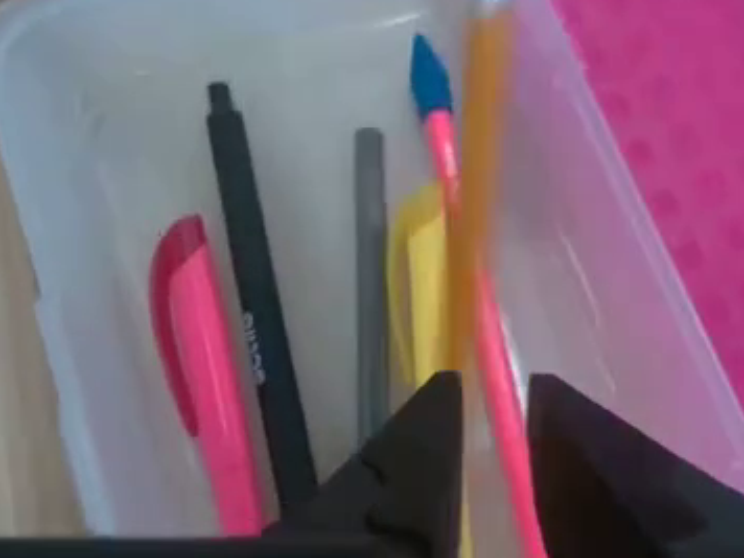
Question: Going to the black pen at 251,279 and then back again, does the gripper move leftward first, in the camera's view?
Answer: yes

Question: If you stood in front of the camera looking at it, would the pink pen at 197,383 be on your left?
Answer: no

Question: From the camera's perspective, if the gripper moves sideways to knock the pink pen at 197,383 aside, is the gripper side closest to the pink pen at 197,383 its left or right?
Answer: left

